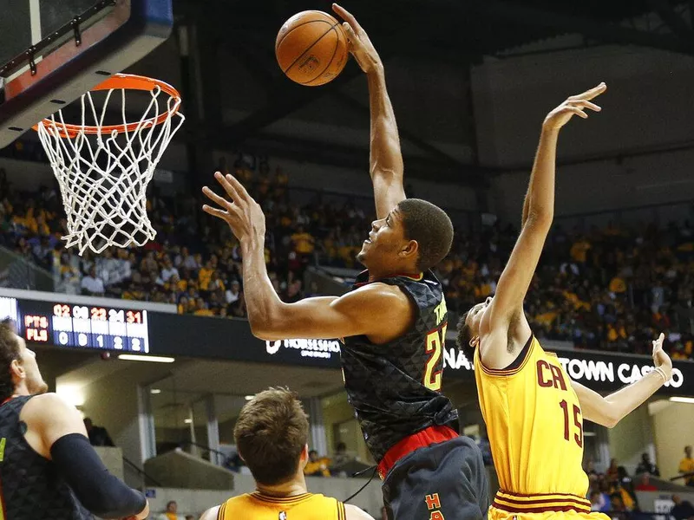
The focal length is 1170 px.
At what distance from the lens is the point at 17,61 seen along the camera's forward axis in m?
5.27

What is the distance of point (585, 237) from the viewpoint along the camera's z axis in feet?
80.7

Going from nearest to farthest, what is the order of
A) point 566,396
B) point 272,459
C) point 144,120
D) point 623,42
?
1. point 272,459
2. point 566,396
3. point 144,120
4. point 623,42

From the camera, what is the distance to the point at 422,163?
83.7 ft

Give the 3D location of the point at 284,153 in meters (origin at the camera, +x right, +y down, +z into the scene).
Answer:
(-1.27, -2.17, 23.78)

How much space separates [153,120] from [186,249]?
10.2 meters

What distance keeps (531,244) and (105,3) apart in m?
2.01

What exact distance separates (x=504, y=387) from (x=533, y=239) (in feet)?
2.24

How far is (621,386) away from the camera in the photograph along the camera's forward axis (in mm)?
17469

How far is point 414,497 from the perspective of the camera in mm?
3742

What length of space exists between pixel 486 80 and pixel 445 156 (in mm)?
2187

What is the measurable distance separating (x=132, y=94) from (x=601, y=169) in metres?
13.4

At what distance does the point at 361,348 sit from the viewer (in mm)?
3840

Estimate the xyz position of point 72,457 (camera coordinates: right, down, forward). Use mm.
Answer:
(-731, 526, 3105)

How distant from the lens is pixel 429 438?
12.6ft

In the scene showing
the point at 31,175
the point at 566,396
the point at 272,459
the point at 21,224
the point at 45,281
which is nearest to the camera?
the point at 272,459

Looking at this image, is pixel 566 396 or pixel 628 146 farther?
pixel 628 146

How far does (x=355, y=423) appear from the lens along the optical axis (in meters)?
20.1

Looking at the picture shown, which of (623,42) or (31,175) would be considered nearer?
(31,175)

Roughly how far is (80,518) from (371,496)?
14427 mm

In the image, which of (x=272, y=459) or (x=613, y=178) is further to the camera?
(x=613, y=178)

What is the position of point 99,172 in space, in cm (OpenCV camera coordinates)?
(-151, -53, 710)

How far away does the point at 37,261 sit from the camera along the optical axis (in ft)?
44.8
